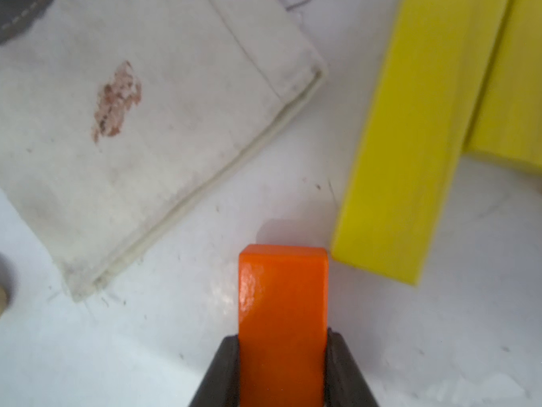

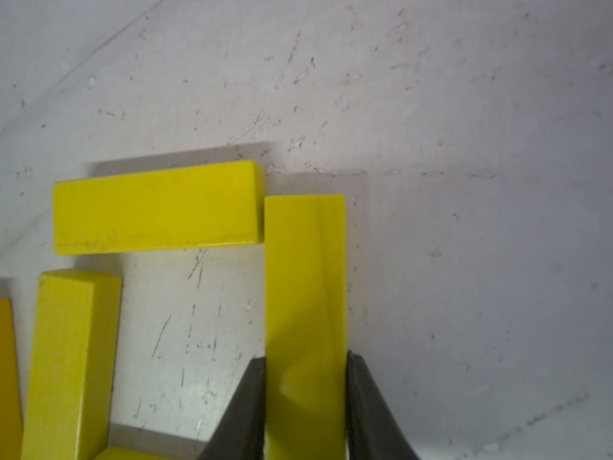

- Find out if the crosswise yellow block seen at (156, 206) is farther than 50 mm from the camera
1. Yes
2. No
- 1. Yes
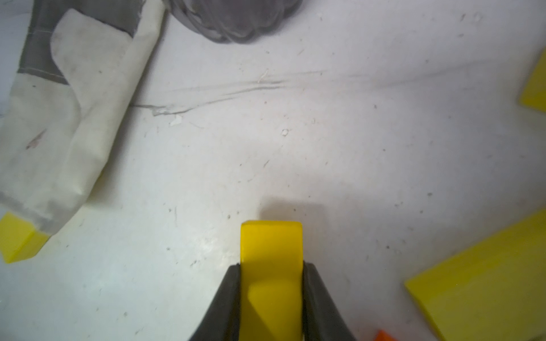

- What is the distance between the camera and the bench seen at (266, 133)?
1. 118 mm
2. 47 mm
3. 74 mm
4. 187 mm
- 1. 118 mm
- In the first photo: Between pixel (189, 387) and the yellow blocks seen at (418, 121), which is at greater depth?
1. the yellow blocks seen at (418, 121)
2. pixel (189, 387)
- 2. pixel (189, 387)
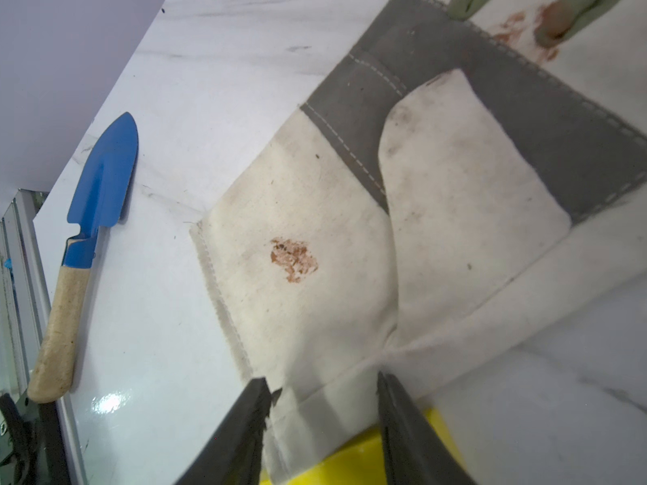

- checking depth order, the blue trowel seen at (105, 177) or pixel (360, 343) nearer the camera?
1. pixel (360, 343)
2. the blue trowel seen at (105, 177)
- 1. pixel (360, 343)
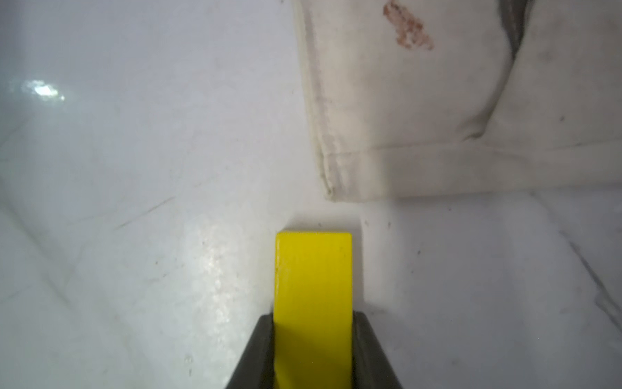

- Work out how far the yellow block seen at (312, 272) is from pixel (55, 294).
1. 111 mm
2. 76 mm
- 1. 111 mm
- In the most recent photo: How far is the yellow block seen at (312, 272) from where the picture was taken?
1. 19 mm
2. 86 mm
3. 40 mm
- 2. 86 mm
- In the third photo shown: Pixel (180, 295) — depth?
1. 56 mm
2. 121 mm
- 2. 121 mm
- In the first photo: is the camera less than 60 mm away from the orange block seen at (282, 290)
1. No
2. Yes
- 1. No
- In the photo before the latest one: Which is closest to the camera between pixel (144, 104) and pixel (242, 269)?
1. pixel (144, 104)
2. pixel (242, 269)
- 2. pixel (242, 269)
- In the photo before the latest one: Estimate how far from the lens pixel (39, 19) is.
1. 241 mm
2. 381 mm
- 1. 241 mm
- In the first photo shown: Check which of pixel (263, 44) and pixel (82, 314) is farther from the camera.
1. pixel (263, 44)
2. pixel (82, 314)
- 2. pixel (82, 314)
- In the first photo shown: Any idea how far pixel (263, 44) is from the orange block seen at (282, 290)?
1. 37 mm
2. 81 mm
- 2. 81 mm
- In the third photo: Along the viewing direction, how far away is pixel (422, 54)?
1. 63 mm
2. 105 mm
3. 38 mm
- 2. 105 mm
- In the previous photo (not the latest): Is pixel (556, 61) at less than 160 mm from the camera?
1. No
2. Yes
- 2. Yes
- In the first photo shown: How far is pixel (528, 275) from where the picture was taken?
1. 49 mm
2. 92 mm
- 2. 92 mm
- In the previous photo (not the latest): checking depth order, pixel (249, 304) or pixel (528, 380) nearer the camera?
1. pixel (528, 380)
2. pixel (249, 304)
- 1. pixel (528, 380)
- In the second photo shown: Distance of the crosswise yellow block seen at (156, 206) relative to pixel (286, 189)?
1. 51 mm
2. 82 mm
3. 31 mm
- 1. 51 mm
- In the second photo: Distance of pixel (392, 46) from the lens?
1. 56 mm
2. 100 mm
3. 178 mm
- 2. 100 mm
